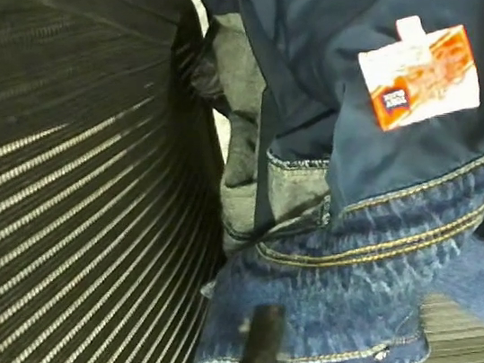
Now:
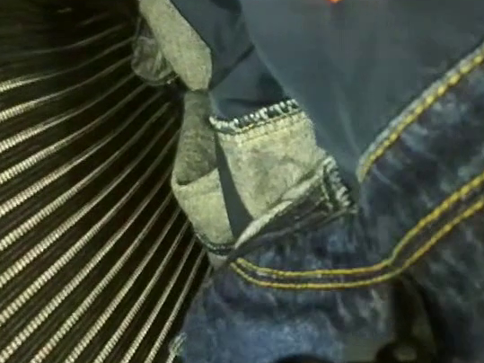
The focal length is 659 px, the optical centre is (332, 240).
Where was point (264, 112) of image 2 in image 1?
[307, 162]
